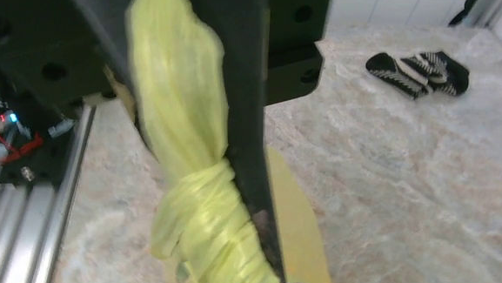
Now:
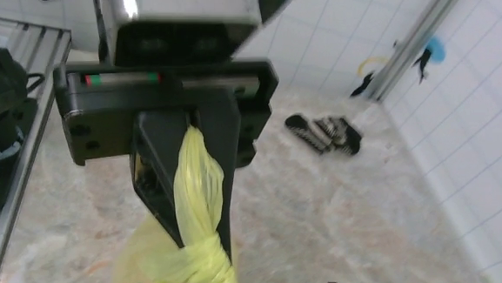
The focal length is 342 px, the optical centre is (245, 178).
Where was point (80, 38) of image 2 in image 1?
hidden
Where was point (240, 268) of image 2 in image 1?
[323, 241]
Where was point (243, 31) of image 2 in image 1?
moved
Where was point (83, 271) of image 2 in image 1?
[143, 249]
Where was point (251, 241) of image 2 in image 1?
[335, 208]
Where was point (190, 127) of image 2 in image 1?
moved
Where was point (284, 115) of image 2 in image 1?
[364, 57]
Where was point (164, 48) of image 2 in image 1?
moved
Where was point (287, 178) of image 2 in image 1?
[374, 130]
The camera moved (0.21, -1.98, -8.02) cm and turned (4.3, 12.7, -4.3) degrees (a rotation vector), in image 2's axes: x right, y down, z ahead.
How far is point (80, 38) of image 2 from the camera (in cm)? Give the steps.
Same point in image 1: hidden, so can't triangulate
Depth ≈ 67.9 cm
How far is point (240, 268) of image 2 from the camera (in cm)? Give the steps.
Same point in image 1: (323, 241)
Lens distortion: small
With the camera's turn undone = (323, 241) rotated by (-4.3, -12.7, 4.3) degrees = (241, 269)
Parallax in x = 241 − 240 = 1 px, too small to triangulate
Depth ≈ 46.0 cm
